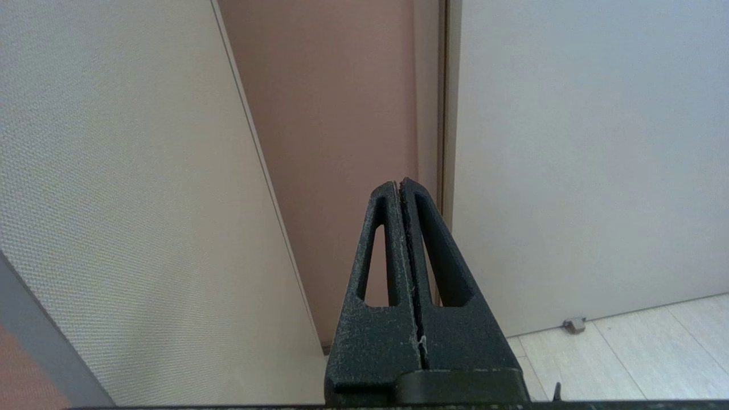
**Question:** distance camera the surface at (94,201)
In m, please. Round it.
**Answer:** 0.19

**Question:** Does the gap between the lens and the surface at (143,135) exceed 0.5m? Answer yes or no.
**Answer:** no

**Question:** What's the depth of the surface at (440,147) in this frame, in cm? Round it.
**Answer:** 60

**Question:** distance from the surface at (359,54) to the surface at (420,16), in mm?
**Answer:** 99

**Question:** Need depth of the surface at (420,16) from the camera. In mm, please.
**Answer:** 513

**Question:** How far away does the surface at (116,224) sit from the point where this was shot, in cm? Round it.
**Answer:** 21

